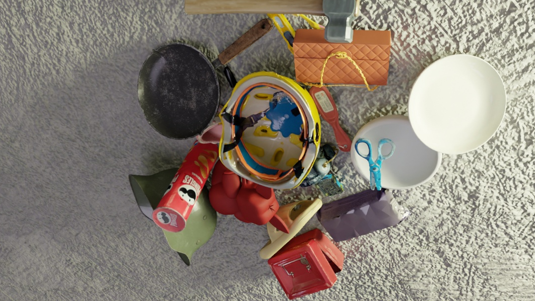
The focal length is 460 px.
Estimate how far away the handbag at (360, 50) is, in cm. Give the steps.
Edges: (294, 55), (389, 57)
Actual span across the line of sight ≈ 17.8 cm
Span in the image = sqrt((389 - 294)^2 + (57 - 55)^2) = 95 px
Distance from the camera = focal length * actual span / span in the image = 460 * 17.8 / 95 = 86.2 cm
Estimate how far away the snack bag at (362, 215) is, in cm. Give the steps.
Edges: (322, 226), (397, 202)
Actual span across the line of sight ≈ 18.4 cm
Span in the image = sqrt((397 - 322)^2 + (226 - 202)^2) = 79 px
Distance from the camera = focal length * actual span / span in the image = 460 * 18.4 / 79 = 107.1 cm
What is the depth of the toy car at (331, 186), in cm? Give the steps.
Edges: (325, 175), (340, 193)
Actual span across the line of sight ≈ 5.3 cm
Span in the image = sqrt((340 - 325)^2 + (193 - 175)^2) = 23 px
Distance from the camera = focal length * actual span / span in the image = 460 * 5.3 / 23 = 106.0 cm
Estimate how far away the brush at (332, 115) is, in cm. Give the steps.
Edges: (316, 87), (347, 151)
Actual span across the line of sight ≈ 14.9 cm
Span in the image = sqrt((347 - 316)^2 + (151 - 87)^2) = 71 px
Distance from the camera = focal length * actual span / span in the image = 460 * 14.9 / 71 = 96.5 cm
